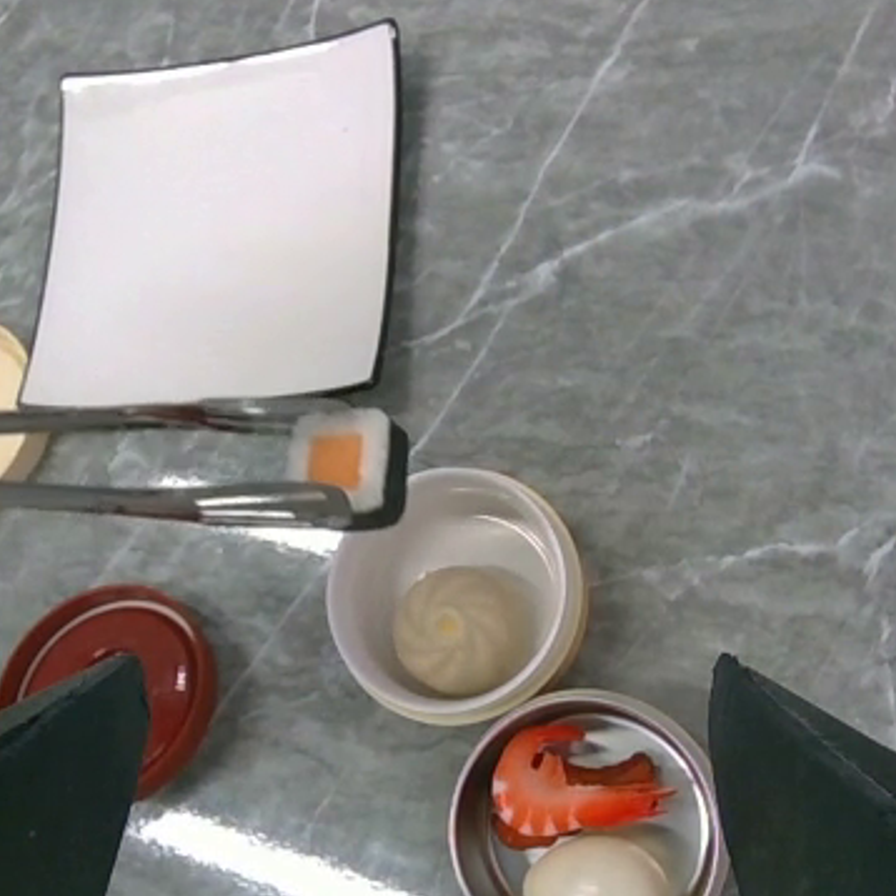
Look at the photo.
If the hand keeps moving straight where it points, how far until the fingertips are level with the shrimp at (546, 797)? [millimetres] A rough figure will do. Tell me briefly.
I'd say 107 millimetres.
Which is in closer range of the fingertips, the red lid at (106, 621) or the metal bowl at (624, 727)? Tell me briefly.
The metal bowl sits closer.
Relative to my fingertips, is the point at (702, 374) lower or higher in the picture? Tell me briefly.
In the picture, the point at (702, 374) appears higher than the fingertips.
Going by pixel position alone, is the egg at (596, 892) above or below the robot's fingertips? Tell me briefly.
In the picture, the egg at (596, 892) is below the robot's fingertips.
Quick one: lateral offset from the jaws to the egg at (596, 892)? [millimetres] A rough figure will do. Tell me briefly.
Close to 62 millimetres to the right.
